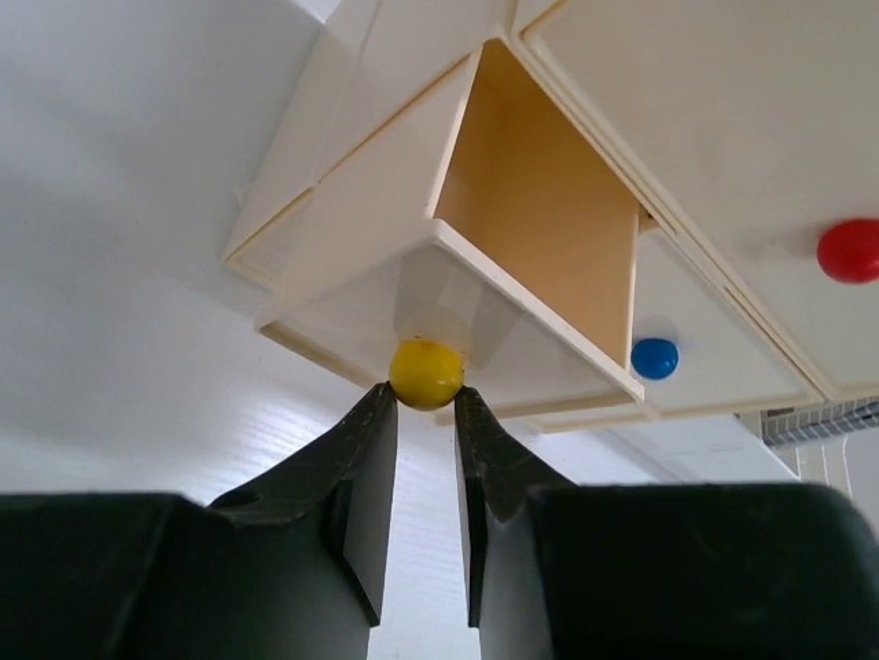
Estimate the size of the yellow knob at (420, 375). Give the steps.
Real span ≈ 1.8 cm
Edges: (390, 375), (462, 375)
Apparent span = 462 − 390 = 72 px
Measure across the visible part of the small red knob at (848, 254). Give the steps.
Real span ≈ 1.8 cm
Edges: (848, 220), (848, 282)
Apparent span = 282 − 220 = 62 px
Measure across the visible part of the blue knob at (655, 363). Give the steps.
Real span ≈ 1.8 cm
Edges: (655, 338), (655, 380)
Apparent span = 380 − 338 = 42 px
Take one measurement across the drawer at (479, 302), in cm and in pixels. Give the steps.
Real span ≈ 9.3 cm
Edges: (353, 153), (570, 409)
Apparent span = √((570 − 353)² + (409 − 153)²) = 336 px
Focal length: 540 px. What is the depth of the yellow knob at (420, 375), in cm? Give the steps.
Depth = focal length × real span / apparent span = 540 × 1.8 / 72 = 13.5 cm
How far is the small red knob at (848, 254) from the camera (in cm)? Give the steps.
Depth = focal length × real span / apparent span = 540 × 1.8 / 62 = 15.7 cm
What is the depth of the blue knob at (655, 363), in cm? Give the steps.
Depth = focal length × real span / apparent span = 540 × 1.8 / 42 = 23.1 cm
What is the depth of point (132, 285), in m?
0.204
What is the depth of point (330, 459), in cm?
9.1
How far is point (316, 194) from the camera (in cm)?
16.7
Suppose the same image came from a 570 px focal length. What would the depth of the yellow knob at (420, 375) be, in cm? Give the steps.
Depth = focal length × real span / apparent span = 570 × 1.8 / 72 = 14.2 cm
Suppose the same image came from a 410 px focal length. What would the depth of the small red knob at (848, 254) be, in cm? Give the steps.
Depth = focal length × real span / apparent span = 410 × 1.8 / 62 = 11.9 cm
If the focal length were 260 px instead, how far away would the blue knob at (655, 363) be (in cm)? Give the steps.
Depth = focal length × real span / apparent span = 260 × 1.8 / 42 = 11.1 cm
